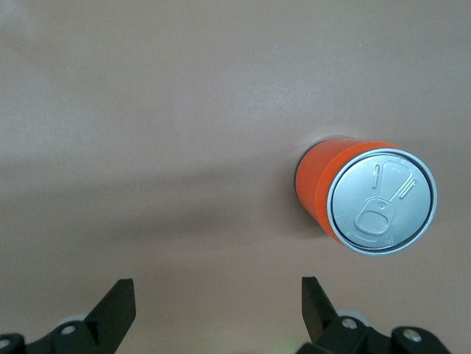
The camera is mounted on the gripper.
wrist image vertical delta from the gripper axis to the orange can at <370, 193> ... up: 0.7 cm
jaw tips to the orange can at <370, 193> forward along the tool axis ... 25.6 cm
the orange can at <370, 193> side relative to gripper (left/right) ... right
